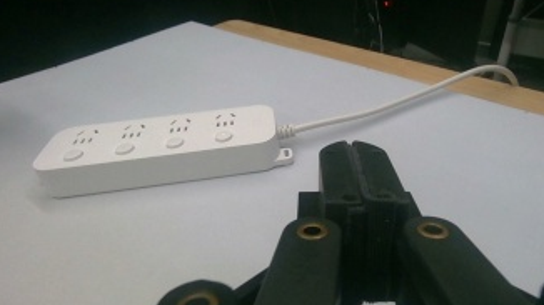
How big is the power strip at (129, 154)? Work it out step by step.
Real span ≈ 19.9 cm
Endpoints: (34, 166), (275, 136)
Span in the image = √((275 − 34)² + (166 − 136)²) = 243 px
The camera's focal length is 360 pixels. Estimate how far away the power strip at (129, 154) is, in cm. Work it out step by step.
Depth = focal length × real span ÷ span in the image = 360 × 19.9 ÷ 243 = 29.5 cm
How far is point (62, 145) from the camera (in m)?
0.322
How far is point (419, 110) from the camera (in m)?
0.405
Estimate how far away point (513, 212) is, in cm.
27.6
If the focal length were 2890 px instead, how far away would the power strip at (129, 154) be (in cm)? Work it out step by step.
Depth = focal length × real span ÷ span in the image = 2890 × 19.9 ÷ 243 = 236.7 cm
